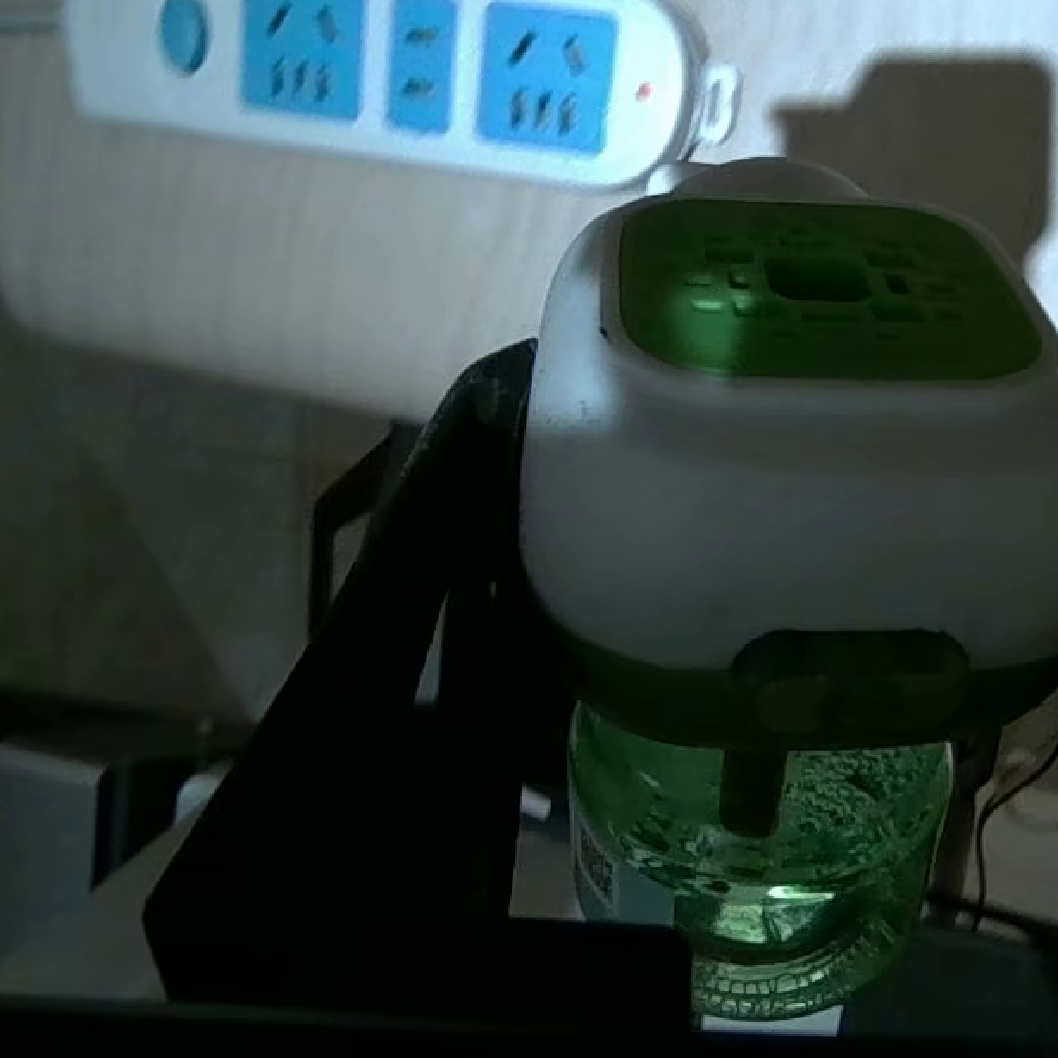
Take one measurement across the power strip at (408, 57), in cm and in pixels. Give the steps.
Real size ~ 19.9 cm
Opposite edges: (65, 12), (736, 101)
Apparent size = sqrt((736 - 65)**2 + (101 - 12)**2) = 677 px
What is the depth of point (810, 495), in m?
0.082
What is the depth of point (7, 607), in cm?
130.5
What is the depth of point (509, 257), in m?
0.324
